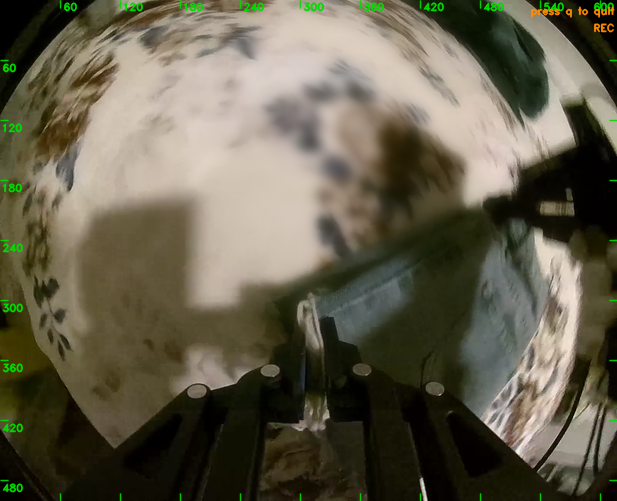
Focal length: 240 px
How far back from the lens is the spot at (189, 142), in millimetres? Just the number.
169

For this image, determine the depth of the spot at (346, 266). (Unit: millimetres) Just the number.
186

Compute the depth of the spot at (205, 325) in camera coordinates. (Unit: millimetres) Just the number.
153

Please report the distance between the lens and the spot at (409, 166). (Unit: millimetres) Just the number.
227

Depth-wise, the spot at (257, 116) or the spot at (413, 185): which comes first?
spot at (257, 116)

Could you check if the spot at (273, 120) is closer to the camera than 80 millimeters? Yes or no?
No.

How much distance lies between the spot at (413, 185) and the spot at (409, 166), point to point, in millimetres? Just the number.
24

